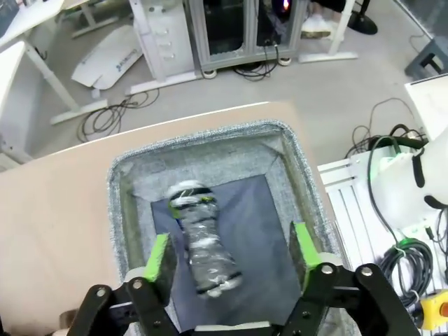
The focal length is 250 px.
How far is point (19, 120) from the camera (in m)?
1.332
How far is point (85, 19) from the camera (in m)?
1.831
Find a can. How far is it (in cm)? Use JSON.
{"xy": [204, 241], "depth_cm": 27.5}
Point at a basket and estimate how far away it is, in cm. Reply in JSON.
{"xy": [211, 140], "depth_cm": 29.1}
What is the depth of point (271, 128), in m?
0.297
